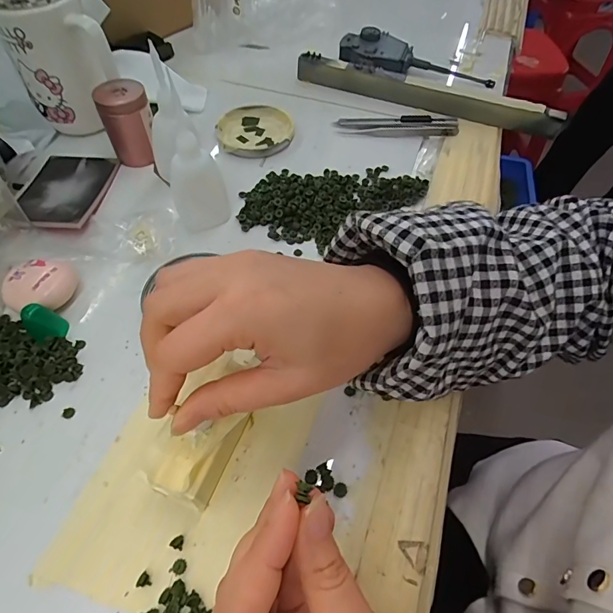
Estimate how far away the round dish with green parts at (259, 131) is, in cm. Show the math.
Edge pixels: (215, 130), (294, 130)
True size ≈ 8.4 cm
Size in pixels = 294 − 215 = 79 px
Focal length ≈ 410 px
Depth = focal length × true size ÷ size in pixels = 410 × 8.4 ÷ 79 = 43.6 cm
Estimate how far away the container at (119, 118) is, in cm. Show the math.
Edge pixels: (112, 79), (146, 166)
True size ≈ 8.8 cm
Size in pixels = √((146 − 112)² + (166 − 79)²) = 93 px
Depth = focal length × true size ÷ size in pixels = 410 × 8.8 ÷ 93 = 38.8 cm
